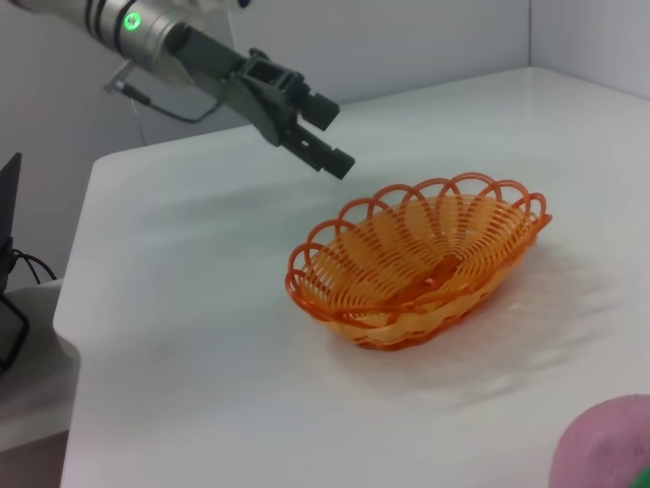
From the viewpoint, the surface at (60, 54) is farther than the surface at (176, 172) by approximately 41.0 cm.
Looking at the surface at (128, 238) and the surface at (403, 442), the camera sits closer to the surface at (403, 442).
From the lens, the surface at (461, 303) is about 33.0 cm away.
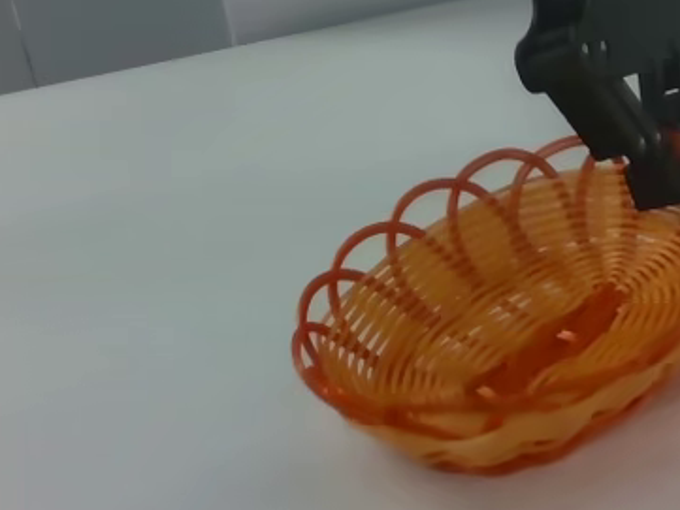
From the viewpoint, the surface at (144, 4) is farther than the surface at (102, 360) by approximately 72.8 cm.
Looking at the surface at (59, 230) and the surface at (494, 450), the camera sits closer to the surface at (494, 450).
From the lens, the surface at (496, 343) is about 37.0 cm away.
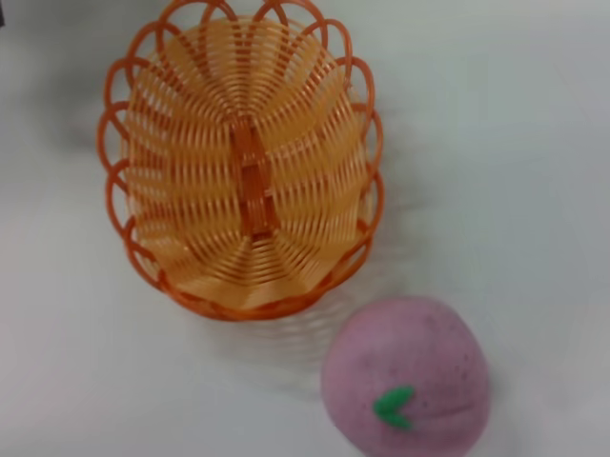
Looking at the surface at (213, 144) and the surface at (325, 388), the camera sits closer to the surface at (325, 388).
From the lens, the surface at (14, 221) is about 29.4 cm away.
